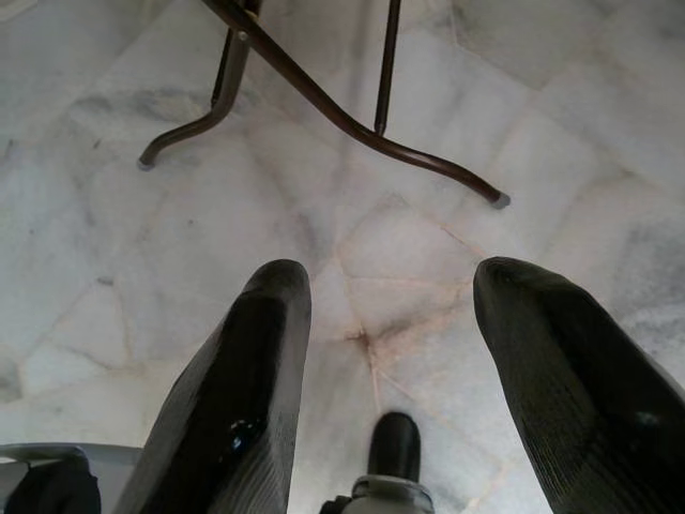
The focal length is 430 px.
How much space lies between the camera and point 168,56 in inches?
34.41

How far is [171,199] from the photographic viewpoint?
2.619 feet

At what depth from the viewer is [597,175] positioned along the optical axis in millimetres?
694

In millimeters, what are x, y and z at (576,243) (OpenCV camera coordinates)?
(360, -15, 664)

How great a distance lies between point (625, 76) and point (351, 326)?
66.7 cm

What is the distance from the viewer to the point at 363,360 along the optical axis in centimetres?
66.1

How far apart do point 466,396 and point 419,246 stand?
235mm

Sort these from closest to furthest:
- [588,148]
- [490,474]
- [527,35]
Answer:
[490,474] → [588,148] → [527,35]

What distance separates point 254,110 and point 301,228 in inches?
10.37

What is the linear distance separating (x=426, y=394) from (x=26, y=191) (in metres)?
0.839

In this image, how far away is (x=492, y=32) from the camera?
812 mm

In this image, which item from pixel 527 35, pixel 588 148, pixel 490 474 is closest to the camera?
pixel 490 474

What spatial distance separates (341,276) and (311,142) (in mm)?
254

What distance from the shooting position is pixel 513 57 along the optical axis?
793mm

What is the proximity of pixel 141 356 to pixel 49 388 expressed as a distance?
0.563 ft

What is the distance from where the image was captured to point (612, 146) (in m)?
0.712

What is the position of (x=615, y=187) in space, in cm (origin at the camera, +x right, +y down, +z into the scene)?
(43.4, -10.3, 68.3)

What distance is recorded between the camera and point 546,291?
7.3cm

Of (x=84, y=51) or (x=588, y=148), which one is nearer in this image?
(x=588, y=148)

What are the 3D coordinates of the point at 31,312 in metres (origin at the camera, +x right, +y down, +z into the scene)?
(-0.559, 0.106, 0.781)

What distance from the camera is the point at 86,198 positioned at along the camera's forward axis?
827 millimetres

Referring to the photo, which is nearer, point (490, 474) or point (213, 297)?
point (490, 474)

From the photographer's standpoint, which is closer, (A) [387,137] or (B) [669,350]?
(B) [669,350]
